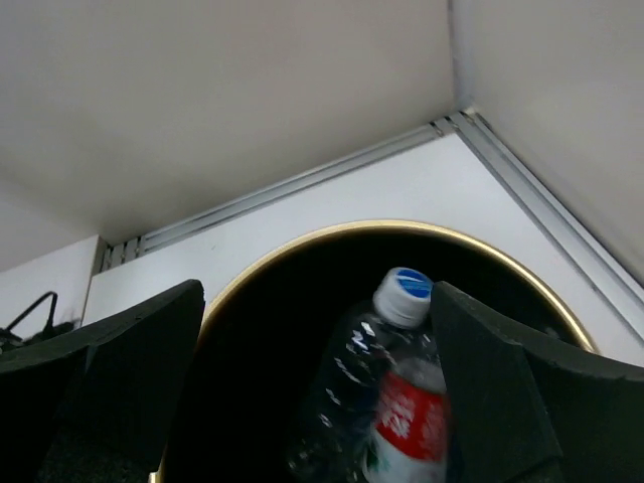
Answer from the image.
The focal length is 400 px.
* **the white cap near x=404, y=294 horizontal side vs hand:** Right.
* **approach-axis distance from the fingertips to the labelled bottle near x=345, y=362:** 4 cm.
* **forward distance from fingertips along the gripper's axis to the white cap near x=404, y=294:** 6 cm.
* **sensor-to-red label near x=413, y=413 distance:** 28 cm.
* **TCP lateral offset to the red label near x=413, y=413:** Right: 6 cm.
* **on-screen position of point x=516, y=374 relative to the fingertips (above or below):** Below.
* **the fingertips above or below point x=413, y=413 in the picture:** Above.
